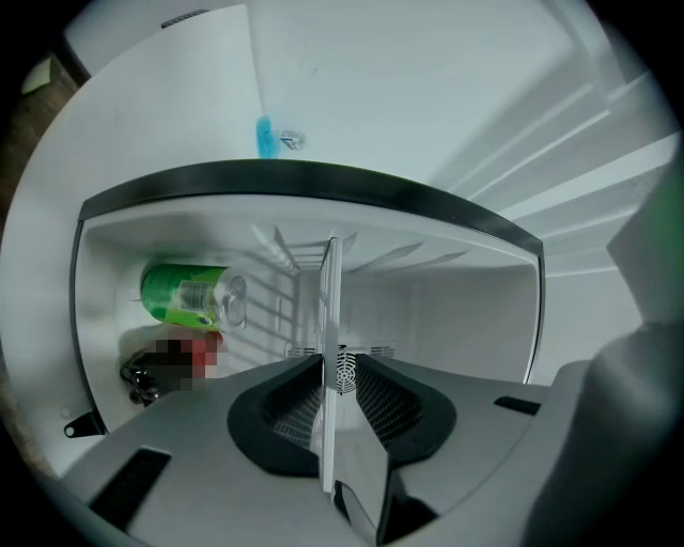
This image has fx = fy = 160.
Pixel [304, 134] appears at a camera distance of 20 in.
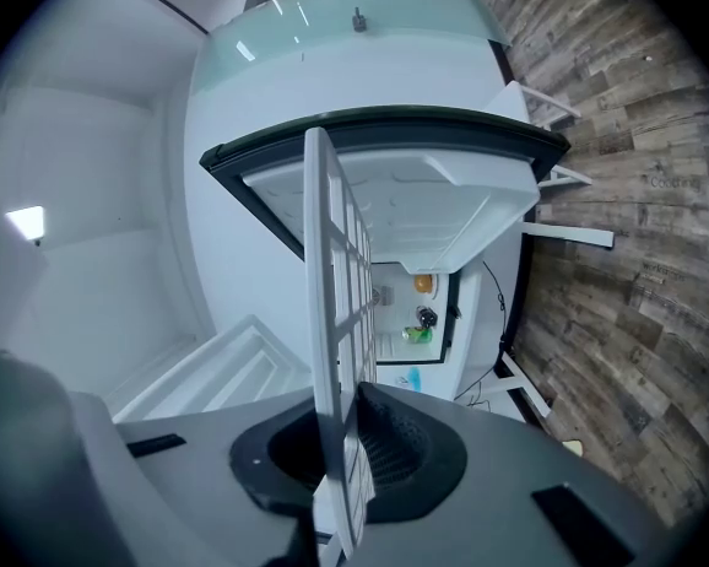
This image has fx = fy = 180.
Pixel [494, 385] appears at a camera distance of 34 in.
